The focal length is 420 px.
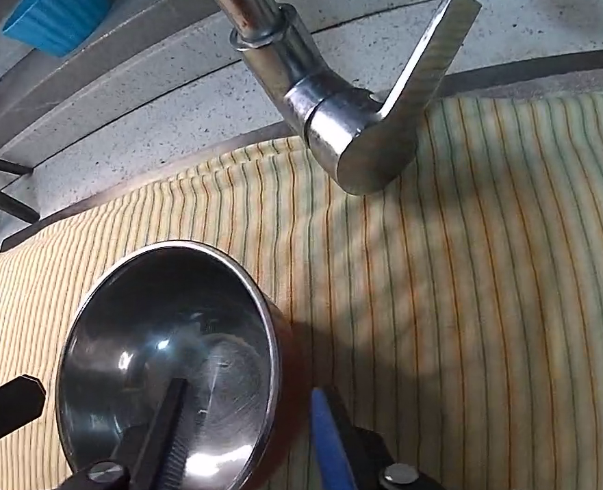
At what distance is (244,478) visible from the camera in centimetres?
11.0

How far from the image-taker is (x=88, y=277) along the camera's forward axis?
0.259 meters

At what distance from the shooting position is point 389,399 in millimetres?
158

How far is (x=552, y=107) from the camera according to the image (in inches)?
6.71

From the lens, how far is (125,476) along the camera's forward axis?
69mm

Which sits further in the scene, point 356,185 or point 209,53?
point 209,53

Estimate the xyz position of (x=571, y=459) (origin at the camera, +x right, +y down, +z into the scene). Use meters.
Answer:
(0.105, 0.075, 0.119)

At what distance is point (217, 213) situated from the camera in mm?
232

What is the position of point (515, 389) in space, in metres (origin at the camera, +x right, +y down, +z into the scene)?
(0.083, 0.052, 0.140)

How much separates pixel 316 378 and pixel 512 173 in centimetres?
12.6

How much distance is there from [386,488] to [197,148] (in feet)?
0.955

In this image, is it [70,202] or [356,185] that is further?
[70,202]

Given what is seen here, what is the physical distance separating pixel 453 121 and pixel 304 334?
0.124m

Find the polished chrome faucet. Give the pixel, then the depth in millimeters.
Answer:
(333, 121), 174 millimeters

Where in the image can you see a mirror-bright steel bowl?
[169, 388]

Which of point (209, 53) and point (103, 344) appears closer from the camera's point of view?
point (103, 344)

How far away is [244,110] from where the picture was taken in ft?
1.026

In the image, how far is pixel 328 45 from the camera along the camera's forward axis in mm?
307

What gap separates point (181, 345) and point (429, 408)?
0.360 feet
